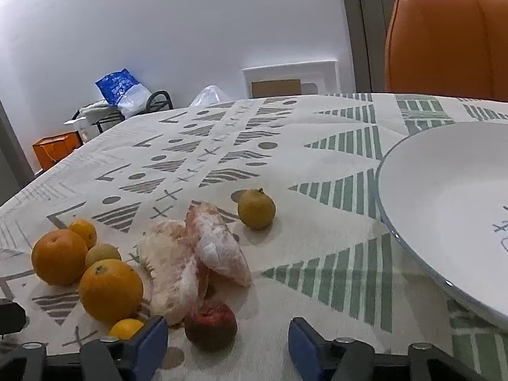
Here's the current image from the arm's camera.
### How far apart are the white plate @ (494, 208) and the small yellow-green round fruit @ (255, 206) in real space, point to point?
The white plate @ (494, 208) and the small yellow-green round fruit @ (255, 206) are 16.3 cm apart.

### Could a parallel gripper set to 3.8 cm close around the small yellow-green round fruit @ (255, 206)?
Yes

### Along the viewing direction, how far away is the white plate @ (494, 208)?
The white plate @ (494, 208) has a depth from the camera of 18.6 cm.

